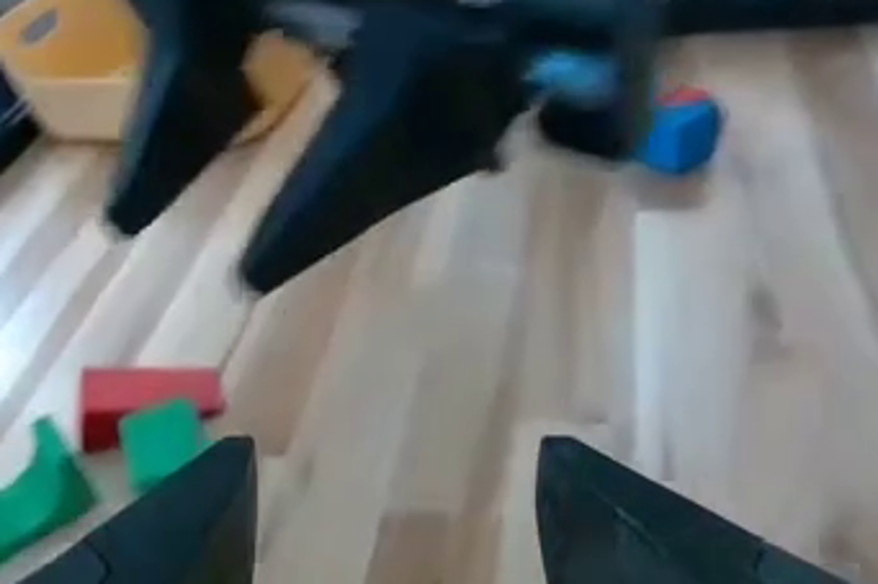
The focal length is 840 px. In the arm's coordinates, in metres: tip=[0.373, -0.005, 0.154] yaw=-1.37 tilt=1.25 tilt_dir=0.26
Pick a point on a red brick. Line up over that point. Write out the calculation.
Red brick: pixel (145, 402)
Going straight down, the gripper lands: below the picture
Gap right in the picture ≈ -0.115 m
Gap up in the picture ≈ 0.181 m
Picture right, in the arm's axes = (cos(yaw), sin(yaw)) = (cos(-1.37), sin(-1.37)) = (0.199, -0.980)
Picture up, in the arm's axes = (-sin(yaw), cos(yaw)) = (0.980, 0.199)
Move = gap right × picture right + gap up × picture up = -0.115 × (0.199, -0.980) + 0.181 × (0.980, 0.199) = (0.154, 0.149) m
Goal = tip + move = (0.373, -0.005) + (0.154, 0.149) = (0.527, 0.144) m
Length of the move = √(0.154² + 0.149²) = 0.214 m
Lined up before the move (within 0.02 m)? 0.214 ≥ 0.02, so no
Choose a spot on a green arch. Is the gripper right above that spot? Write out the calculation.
Green arch: pixel (6, 505)
Going straight down, the gripper lands: below the picture
Gap right in the picture ≈ -0.166 m
Gap up in the picture ≈ 0.138 m
Picture right, in the arm's axes = (cos(yaw), sin(yaw)) = (cos(-1.37), sin(-1.37)) = (0.199, -0.980)
Picture up, in the arm's axes = (-sin(yaw), cos(yaw)) = (0.980, 0.199)
Move = gap right × picture right + gap up × picture up = -0.166 × (0.199, -0.980) + 0.138 × (0.980, 0.199) = (0.102, 0.190) m
Goal = tip + move = (0.373, -0.005) + (0.102, 0.190) = (0.475, 0.185) m
Length of the move = √(0.102² + 0.190²) = 0.216 m
Lined up (within 0.02 m)? 0.216 ≥ 0.02, so no
